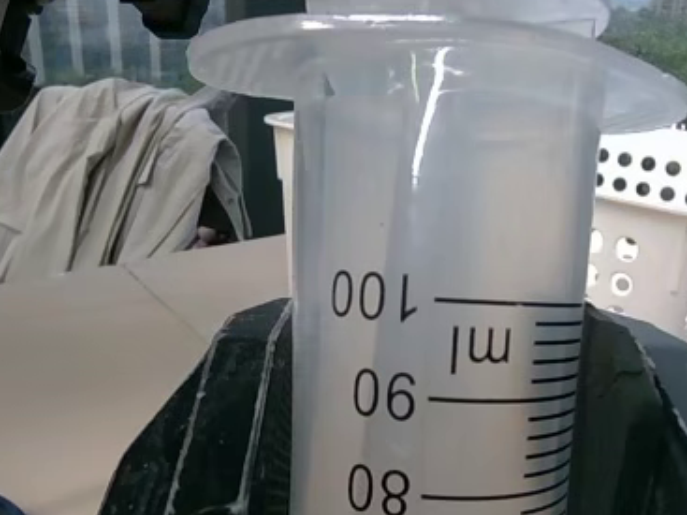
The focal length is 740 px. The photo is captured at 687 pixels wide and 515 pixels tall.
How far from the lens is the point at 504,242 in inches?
2.95

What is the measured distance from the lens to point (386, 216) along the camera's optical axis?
0.076 metres

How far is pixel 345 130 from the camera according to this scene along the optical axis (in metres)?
0.079

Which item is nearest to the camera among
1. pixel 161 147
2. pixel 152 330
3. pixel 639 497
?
pixel 639 497

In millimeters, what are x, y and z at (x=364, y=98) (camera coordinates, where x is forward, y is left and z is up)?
(78, -2, 17)

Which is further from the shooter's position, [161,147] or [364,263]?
[161,147]

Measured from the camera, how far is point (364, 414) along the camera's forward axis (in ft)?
0.251

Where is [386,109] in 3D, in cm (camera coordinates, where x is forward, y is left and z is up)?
(7.7, -0.4, 1.5)

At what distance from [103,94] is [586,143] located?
3.360 feet

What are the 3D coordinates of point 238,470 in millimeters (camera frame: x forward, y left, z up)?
(63, 9, -18)

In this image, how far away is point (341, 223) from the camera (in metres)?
0.079

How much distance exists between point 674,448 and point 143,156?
928 mm

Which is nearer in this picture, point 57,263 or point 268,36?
point 268,36

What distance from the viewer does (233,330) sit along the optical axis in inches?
3.33

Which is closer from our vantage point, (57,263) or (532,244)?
(532,244)

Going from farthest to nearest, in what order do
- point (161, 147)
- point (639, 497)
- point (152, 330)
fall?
point (161, 147) > point (152, 330) > point (639, 497)

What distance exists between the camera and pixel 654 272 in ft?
0.902

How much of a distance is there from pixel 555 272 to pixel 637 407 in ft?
0.052

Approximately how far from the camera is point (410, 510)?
76 millimetres

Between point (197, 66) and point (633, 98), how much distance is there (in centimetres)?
5.0

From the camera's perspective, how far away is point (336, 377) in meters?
0.078

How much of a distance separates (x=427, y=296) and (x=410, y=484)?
0.064 ft
